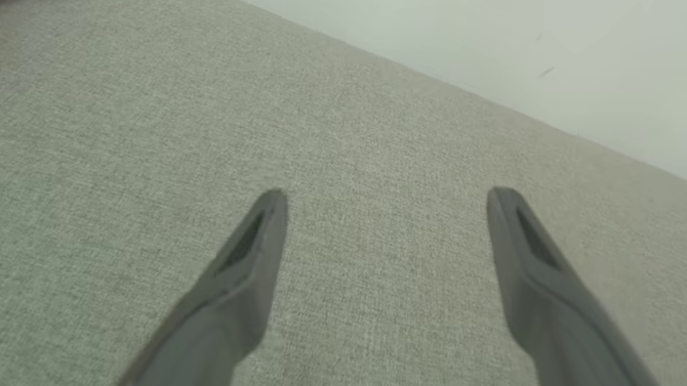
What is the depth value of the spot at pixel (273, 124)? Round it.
It's about 29 centimeters away.

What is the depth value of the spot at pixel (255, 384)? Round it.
It's about 18 centimeters away.

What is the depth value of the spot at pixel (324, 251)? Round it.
It's about 24 centimeters away.

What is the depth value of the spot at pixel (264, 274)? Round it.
It's about 9 centimeters away.

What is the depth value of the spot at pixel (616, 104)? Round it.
It's about 62 centimeters away.

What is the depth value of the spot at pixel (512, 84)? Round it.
It's about 62 centimeters away.

